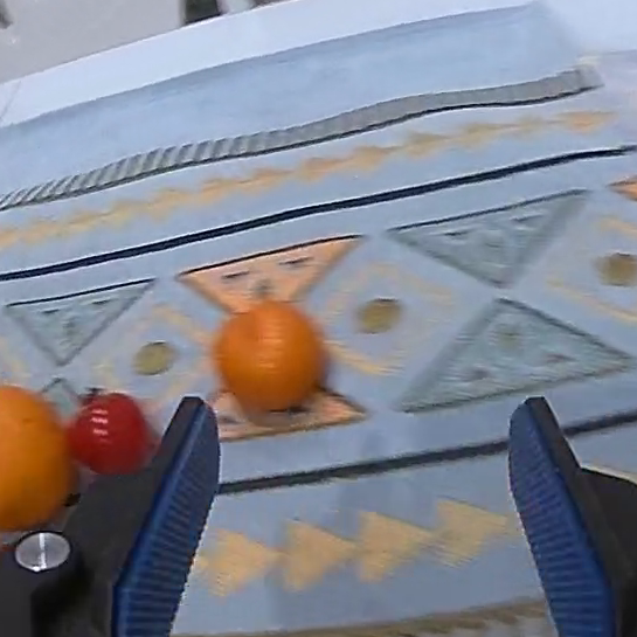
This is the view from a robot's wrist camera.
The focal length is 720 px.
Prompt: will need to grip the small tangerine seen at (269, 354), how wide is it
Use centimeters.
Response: 4.3 centimeters

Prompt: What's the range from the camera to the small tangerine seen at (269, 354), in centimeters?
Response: 26.1 centimeters

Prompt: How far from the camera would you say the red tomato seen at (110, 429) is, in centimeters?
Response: 25.6 centimeters

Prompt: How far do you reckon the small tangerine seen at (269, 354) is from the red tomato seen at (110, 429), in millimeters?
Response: 68 millimeters

